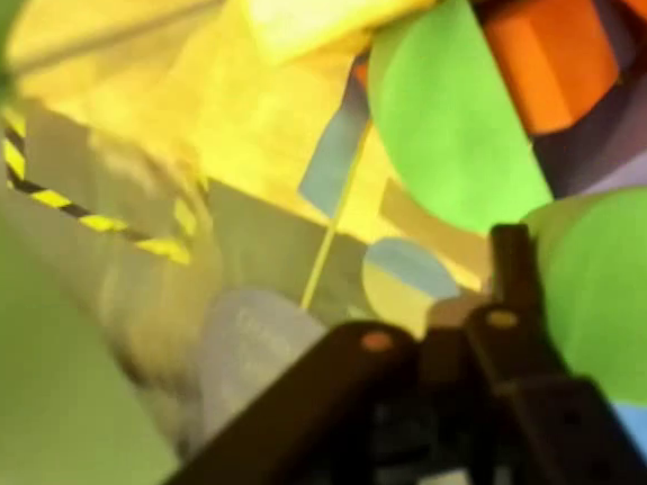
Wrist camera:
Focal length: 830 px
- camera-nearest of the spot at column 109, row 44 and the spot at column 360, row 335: the spot at column 360, row 335
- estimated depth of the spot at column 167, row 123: 454 millimeters
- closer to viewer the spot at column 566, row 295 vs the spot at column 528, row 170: the spot at column 566, row 295
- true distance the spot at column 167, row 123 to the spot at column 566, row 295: 347 millimeters
